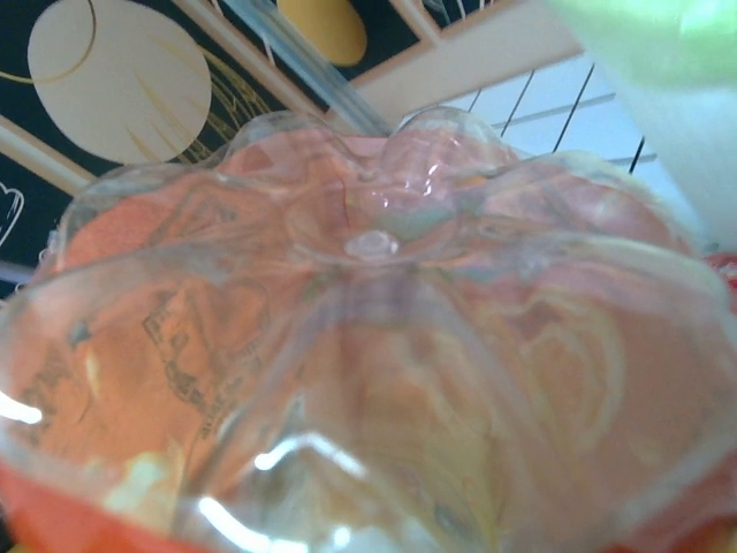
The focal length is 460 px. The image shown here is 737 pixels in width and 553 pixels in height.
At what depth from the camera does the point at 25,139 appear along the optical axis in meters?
0.63

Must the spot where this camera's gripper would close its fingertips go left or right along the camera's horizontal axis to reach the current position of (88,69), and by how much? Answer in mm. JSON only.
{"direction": "left", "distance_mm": 419}

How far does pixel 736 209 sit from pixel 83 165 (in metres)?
0.77

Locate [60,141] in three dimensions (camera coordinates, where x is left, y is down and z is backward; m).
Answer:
(0.449, -0.204, -0.656)

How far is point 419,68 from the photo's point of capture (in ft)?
2.50

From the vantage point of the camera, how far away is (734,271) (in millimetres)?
262

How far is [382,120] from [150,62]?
43.7cm

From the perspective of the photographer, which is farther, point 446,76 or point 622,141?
point 446,76

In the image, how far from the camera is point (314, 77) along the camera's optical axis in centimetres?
86.6

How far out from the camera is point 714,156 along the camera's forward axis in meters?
0.21

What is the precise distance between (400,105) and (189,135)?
0.39 metres

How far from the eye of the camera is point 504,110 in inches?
25.38

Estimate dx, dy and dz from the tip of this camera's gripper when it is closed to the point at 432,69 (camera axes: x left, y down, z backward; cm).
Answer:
(-10.4, -38.4, -65.6)

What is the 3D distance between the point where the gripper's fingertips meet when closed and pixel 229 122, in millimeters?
806

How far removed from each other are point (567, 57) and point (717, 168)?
46.6cm

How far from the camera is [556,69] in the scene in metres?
0.61

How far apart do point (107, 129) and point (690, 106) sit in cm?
74.9

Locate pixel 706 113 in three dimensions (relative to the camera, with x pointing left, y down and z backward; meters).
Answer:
(-0.140, -0.069, -0.186)

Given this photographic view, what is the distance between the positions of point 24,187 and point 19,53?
18.2cm

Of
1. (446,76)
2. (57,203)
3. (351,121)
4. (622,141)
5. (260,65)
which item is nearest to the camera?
(622,141)

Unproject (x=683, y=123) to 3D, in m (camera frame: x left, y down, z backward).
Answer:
(-0.144, -0.072, -0.205)

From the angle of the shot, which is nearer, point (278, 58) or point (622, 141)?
point (622, 141)

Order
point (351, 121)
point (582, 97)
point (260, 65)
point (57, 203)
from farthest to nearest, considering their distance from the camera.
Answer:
point (351, 121) → point (260, 65) → point (57, 203) → point (582, 97)

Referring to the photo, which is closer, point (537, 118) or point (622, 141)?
point (622, 141)

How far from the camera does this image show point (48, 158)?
2.130 ft

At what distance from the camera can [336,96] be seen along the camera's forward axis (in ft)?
2.92
